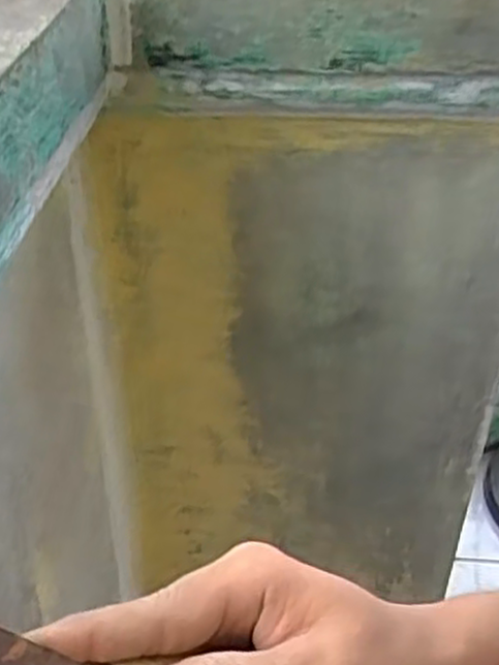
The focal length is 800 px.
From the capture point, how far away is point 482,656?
29.0 cm

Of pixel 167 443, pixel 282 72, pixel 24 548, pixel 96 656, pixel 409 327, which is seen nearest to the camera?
pixel 96 656

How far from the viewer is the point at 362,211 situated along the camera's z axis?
2.555ft

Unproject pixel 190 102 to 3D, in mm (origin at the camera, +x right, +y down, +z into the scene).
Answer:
(-51, -196, 692)

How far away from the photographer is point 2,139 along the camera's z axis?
15.78 inches

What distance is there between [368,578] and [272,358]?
391 mm

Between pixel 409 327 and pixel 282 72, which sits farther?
pixel 409 327

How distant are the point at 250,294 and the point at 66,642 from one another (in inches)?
24.07

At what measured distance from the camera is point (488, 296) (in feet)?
2.711

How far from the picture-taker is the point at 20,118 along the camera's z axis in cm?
42.6

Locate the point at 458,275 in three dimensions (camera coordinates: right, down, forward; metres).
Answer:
(0.210, -0.057, 0.810)

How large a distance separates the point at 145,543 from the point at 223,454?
0.677 ft

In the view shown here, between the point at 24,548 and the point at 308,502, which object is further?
the point at 308,502

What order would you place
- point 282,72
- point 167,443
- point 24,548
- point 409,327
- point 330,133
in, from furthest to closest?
point 167,443 > point 409,327 > point 330,133 > point 282,72 > point 24,548

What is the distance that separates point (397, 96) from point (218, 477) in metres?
0.515

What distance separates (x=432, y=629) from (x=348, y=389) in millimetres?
615

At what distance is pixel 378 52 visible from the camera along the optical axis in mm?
647

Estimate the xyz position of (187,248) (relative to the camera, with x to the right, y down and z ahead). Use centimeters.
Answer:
(-6.2, -8.4, 80.0)

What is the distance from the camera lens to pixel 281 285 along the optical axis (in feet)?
2.663

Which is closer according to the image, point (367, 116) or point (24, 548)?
point (24, 548)

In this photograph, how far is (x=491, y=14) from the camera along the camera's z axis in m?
0.635

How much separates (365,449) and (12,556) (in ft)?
1.615

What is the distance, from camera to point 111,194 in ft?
2.540
